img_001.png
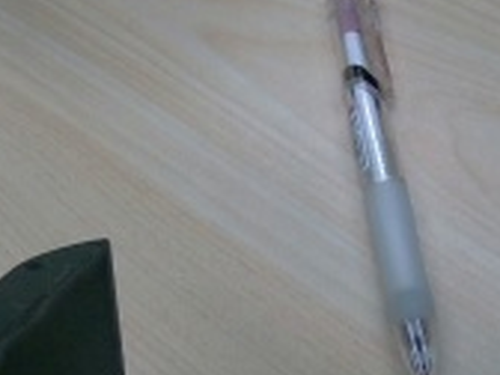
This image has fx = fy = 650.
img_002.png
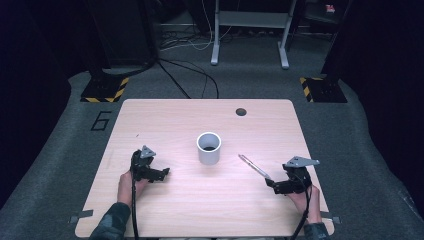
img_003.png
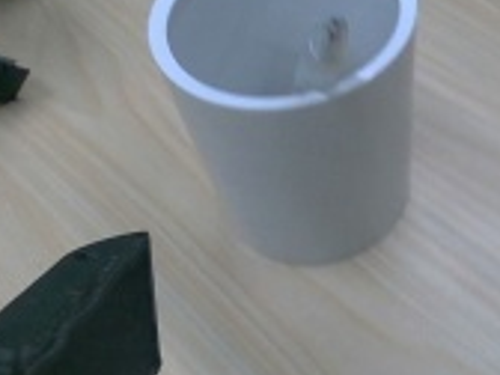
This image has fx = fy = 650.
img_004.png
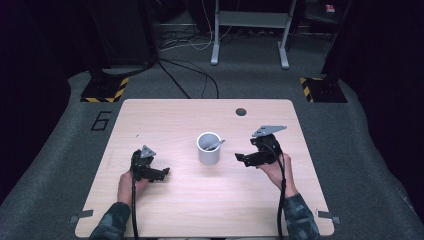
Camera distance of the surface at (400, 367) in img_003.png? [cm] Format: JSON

{"value_cm": 22.9}

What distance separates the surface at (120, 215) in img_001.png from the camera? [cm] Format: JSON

{"value_cm": 19.0}

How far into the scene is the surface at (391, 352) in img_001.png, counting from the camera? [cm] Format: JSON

{"value_cm": 15.1}

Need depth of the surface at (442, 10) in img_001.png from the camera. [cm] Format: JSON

{"value_cm": 21.3}

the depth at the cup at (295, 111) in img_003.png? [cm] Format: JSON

{"value_cm": 18.6}

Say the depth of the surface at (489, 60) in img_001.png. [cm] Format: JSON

{"value_cm": 19.7}

